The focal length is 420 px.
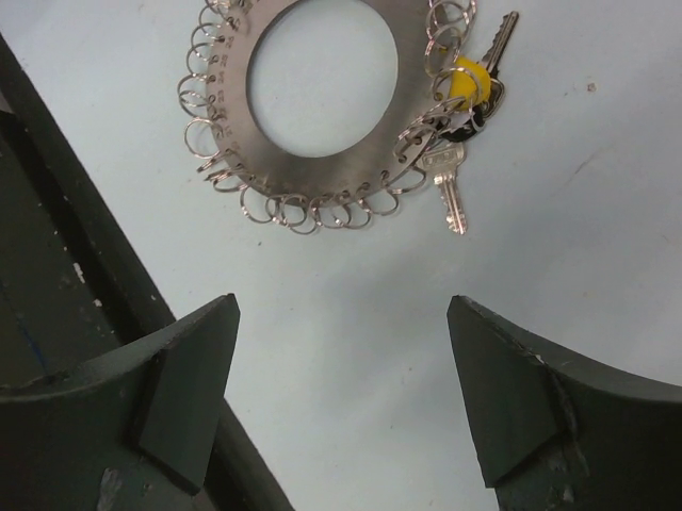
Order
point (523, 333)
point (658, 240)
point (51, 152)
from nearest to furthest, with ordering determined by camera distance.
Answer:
1. point (523, 333)
2. point (658, 240)
3. point (51, 152)

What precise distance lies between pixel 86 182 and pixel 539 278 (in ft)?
0.931

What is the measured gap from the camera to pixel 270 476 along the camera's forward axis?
235mm

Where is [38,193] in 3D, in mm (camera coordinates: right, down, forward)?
(-211, -45, 283)

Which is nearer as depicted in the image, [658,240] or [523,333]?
[523,333]

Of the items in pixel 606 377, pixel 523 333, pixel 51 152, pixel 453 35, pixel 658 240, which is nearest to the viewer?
pixel 606 377

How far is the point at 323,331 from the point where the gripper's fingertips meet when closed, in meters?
0.079

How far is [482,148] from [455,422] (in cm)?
13.5

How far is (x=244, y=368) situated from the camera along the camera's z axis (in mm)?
238

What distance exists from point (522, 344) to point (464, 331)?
35 millimetres

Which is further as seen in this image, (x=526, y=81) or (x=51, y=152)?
(x=51, y=152)

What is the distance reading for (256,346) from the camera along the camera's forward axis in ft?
0.773

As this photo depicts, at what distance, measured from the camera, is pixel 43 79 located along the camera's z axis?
0.935ft

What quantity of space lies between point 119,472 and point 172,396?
0.022 meters

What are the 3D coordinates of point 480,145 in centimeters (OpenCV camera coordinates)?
(6.6, -5.6, 20.3)

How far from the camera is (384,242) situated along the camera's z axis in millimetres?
216

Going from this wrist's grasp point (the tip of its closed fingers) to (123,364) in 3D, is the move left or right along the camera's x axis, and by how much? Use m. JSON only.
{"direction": "left", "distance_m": 0.045}

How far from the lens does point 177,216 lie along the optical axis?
0.826 feet

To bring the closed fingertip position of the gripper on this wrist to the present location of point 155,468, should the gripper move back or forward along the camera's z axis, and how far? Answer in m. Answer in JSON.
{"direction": "back", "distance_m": 0.063}

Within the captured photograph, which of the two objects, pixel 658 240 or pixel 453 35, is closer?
pixel 658 240

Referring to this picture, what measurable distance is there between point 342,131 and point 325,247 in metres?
0.063

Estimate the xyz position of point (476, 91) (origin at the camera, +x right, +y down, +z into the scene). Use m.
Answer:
(0.062, -0.079, 0.195)

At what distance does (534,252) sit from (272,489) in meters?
0.191

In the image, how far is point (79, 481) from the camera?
6.5 cm

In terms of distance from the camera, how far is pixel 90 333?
26.6 cm

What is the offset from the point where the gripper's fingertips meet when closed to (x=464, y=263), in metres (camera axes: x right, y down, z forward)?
(0.059, -0.015, 0.055)

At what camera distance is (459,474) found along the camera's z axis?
20.3cm
